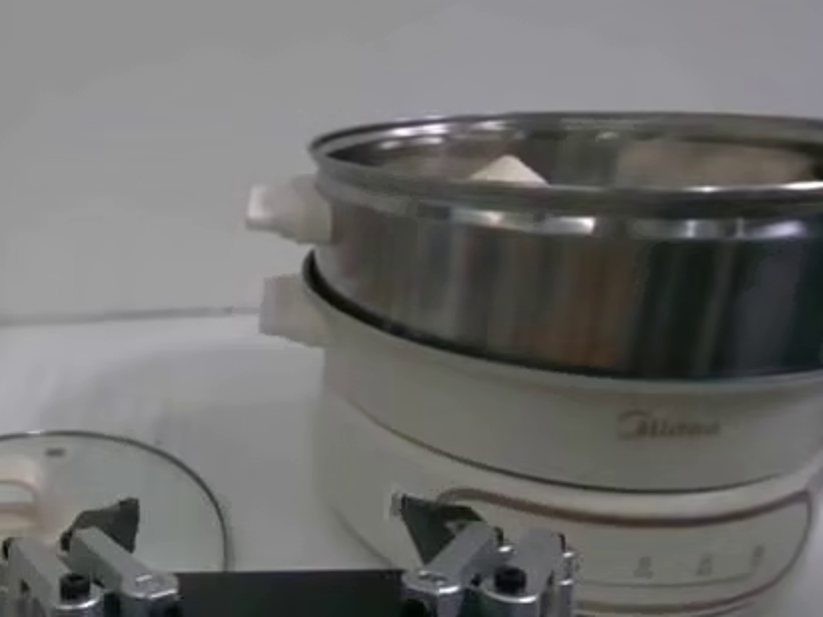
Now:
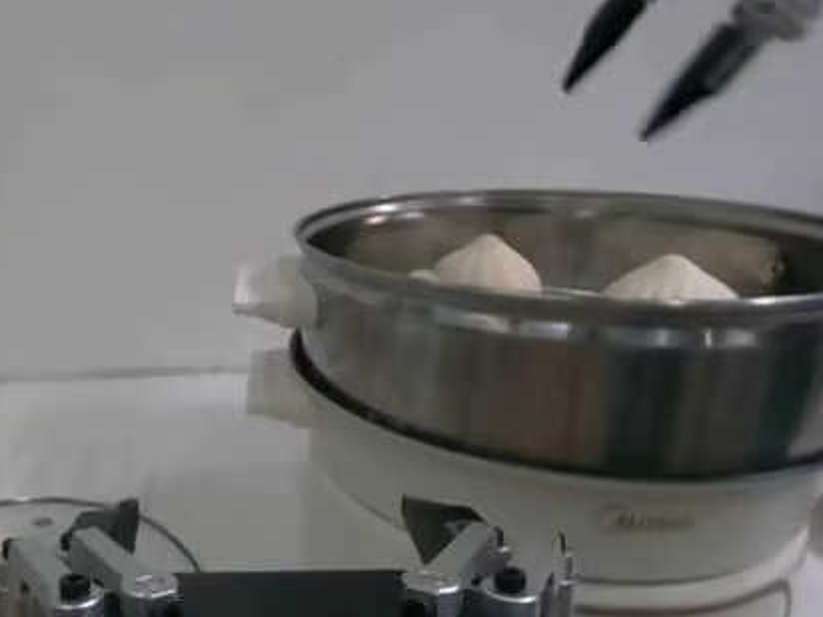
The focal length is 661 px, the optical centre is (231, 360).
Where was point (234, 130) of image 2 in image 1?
[245, 61]
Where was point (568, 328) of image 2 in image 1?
[593, 222]
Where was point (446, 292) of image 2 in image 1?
[466, 191]
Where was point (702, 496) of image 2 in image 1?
[728, 398]
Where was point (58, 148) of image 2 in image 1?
[65, 82]
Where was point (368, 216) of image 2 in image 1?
[385, 140]
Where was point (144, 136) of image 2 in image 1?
[152, 68]
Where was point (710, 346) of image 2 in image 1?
[741, 237]
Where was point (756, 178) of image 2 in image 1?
[788, 106]
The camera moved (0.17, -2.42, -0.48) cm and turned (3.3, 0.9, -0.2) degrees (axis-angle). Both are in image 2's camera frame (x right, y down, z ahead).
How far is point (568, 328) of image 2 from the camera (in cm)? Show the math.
Same point in image 1: (593, 222)
Lens distortion: small
Corrected for the turn = (593, 222) rotated by (-3.3, -0.9, 0.2) degrees = (576, 263)
Disparity in y = 263 - 328 = -65 px
Pixels from centre = 263 - 360 = -97 px
Depth = (focal length * move down - pixels from centre * move ahead) / disparity = (661 * (-2.42) - (-97) * (-0.48)) / (-65) = (-1599.62 - 46.56) / (-65) = -1646.18 / (-65) = 25.3 cm
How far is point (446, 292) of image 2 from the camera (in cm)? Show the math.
Same point in image 1: (466, 191)
Lens distortion: small
Corrected for the turn = (466, 191) rotated by (-3.3, -0.9, 0.2) degrees = (452, 233)
Disparity in y = 233 - 292 = -59 px
Pixels from centre = 233 - 360 = -127 px
Depth = (focal length * move down - pixels from centre * move ahead) / disparity = (661 * (-2.42) - (-127) * (-0.48)) / (-59) = (-1599.62 - 60.96) / (-59) = -1660.58 / (-59) = 28.1 cm
